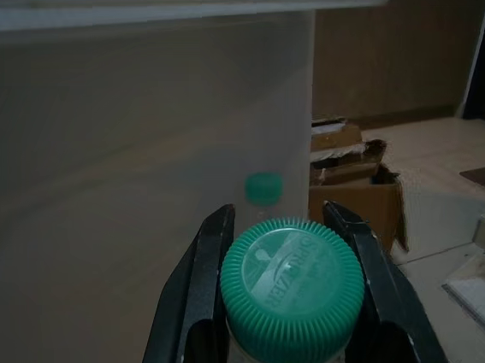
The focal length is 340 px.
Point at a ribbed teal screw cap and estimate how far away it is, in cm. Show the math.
Pixel: (292, 276)
Endpoints: (222, 295), (363, 295)
Apparent size = 363 - 222 = 141 px
True size ≈ 2.8 cm
Depth = focal length * true size / apparent size = 340 * 2.8 / 141 = 6.8 cm
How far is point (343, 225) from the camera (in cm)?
8.6
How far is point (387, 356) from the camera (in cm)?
6.6
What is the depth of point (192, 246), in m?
0.081
